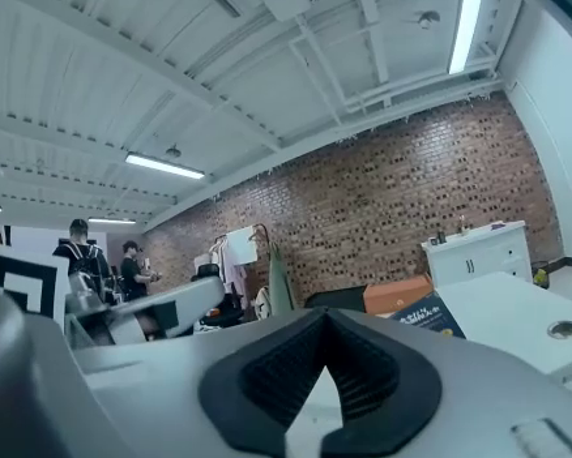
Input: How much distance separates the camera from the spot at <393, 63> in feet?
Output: 5.0 feet
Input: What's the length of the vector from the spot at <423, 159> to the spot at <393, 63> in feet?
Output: 3.9 feet
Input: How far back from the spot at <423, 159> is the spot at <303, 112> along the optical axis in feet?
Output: 1.8 feet
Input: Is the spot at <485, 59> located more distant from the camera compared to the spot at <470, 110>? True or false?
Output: false
